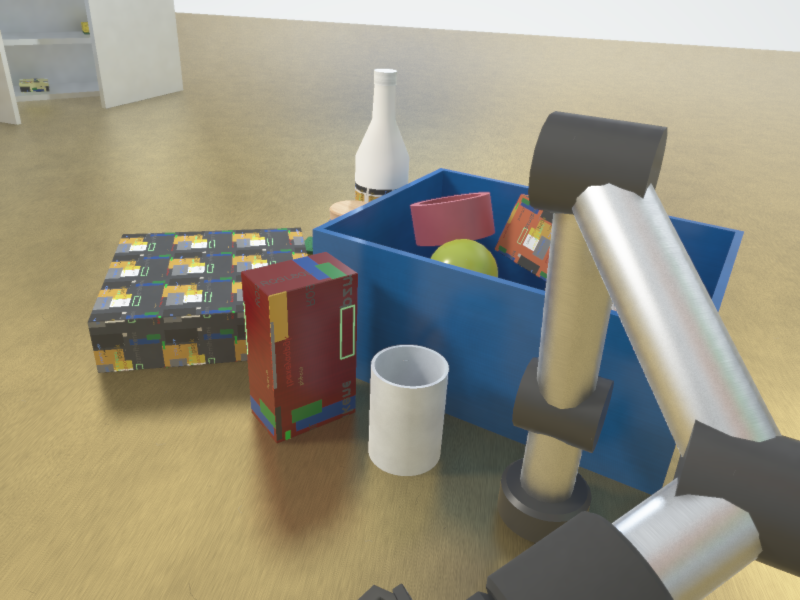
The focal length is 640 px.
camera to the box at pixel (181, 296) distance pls 755 millimeters
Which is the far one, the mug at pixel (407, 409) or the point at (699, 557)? The mug at pixel (407, 409)
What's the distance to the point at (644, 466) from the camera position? 589 millimeters
